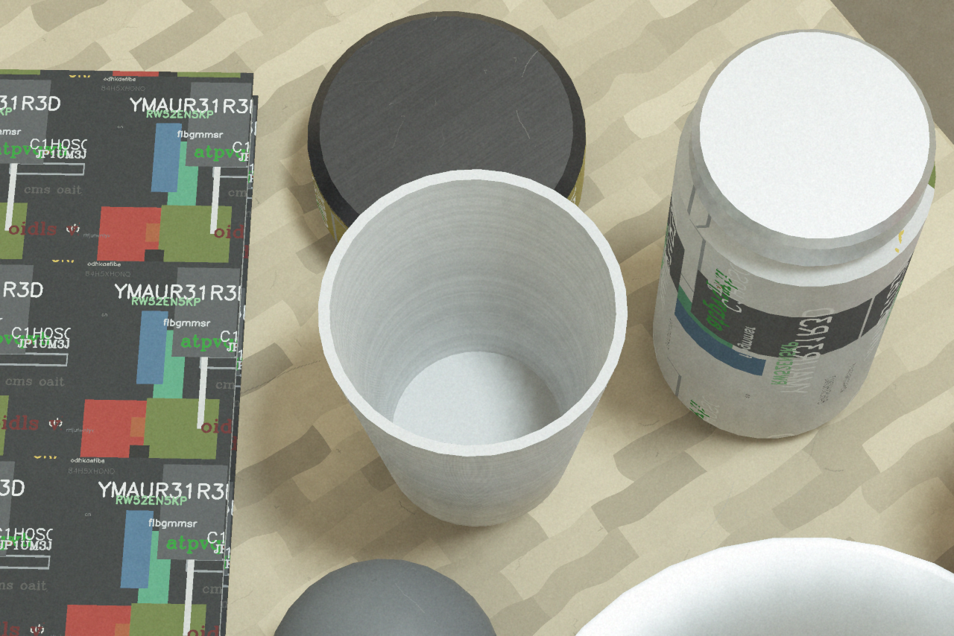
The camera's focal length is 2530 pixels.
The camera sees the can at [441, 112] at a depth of 76.9 cm.
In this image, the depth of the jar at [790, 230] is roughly 63.3 cm.
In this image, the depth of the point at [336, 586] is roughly 69.2 cm.
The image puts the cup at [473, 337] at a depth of 76.5 cm.
